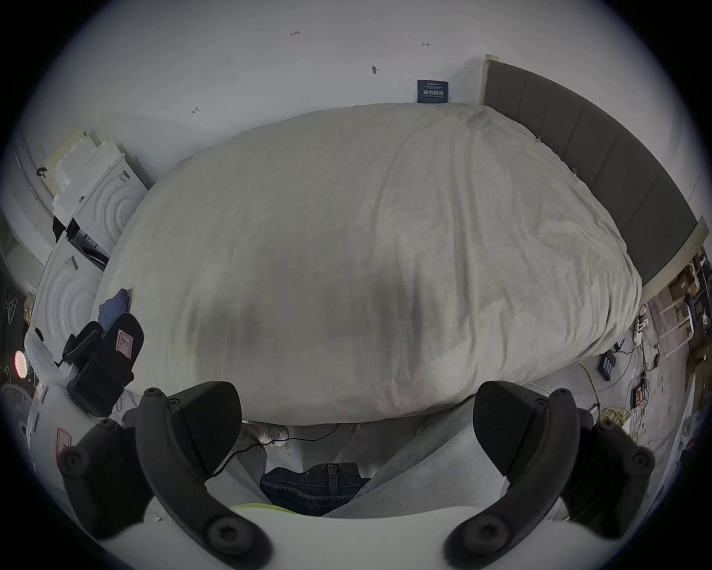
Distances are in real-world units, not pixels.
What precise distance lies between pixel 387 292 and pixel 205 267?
0.379 m

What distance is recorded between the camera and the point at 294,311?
12.34 inches

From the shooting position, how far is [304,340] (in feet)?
0.958

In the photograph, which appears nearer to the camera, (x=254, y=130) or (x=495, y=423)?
(x=495, y=423)

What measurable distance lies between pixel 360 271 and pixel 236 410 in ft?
0.898

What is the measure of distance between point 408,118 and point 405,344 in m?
0.786

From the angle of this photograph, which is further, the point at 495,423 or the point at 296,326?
the point at 296,326

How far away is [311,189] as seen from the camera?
1.439 feet

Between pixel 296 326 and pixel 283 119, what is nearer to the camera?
pixel 296 326

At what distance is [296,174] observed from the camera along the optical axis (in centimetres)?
47.8

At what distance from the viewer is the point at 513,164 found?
41.2cm

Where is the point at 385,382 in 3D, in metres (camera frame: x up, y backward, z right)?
(-0.128, -0.257, 0.039)

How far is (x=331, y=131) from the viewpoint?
1.983 ft

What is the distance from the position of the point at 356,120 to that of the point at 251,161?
0.421m

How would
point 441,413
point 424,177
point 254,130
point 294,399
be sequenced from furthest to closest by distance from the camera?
point 254,130 → point 424,177 → point 441,413 → point 294,399

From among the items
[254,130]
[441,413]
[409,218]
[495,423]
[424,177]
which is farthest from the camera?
[254,130]

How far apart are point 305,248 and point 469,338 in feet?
0.993

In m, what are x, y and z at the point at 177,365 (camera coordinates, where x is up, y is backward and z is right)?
(-0.152, -0.286, -0.339)

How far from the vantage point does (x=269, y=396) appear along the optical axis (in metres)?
0.265

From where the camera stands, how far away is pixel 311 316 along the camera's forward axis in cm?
30.7

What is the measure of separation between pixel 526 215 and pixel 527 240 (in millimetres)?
75

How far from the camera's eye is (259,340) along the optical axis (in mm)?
297

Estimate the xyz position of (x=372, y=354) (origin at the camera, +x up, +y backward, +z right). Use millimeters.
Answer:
(-93, -273, 23)
